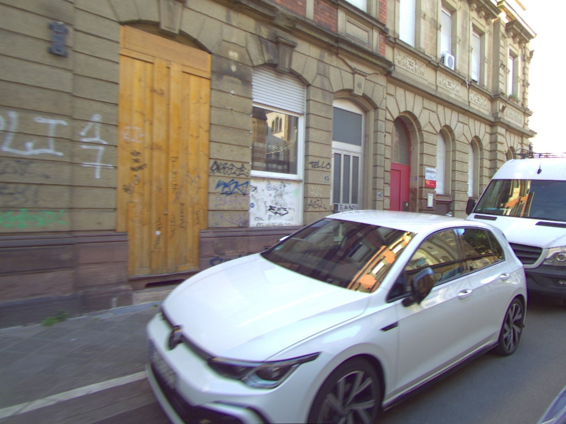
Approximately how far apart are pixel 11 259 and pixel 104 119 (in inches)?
75.7

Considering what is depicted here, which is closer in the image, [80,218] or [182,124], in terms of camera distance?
[80,218]

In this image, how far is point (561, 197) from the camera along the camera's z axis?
681cm

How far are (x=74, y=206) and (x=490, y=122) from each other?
13.1 meters

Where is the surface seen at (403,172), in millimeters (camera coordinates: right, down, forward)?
(3368, -1047, 9631)

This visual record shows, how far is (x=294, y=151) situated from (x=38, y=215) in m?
4.55

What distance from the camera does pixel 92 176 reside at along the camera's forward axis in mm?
4627

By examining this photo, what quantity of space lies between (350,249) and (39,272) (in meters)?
3.65

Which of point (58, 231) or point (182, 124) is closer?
point (58, 231)

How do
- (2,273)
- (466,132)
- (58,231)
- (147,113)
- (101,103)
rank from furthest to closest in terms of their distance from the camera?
(466,132), (147,113), (101,103), (58,231), (2,273)

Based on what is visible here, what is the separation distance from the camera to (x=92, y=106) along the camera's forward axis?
4619 mm

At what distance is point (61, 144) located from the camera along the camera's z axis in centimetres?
433

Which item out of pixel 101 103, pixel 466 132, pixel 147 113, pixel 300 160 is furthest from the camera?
pixel 466 132

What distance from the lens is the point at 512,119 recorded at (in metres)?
12.8

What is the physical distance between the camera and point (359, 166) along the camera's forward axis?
8.35 m

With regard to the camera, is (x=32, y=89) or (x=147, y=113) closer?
(x=32, y=89)

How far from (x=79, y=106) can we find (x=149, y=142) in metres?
0.94

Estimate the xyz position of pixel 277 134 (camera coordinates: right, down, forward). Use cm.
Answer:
(-9, -152, 713)

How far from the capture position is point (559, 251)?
5052 mm

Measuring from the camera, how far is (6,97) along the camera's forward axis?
3987 mm

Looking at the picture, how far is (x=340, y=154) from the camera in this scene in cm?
784

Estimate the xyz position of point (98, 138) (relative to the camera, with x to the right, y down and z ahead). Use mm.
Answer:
(-2392, -917, 4663)

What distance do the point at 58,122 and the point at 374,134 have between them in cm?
638
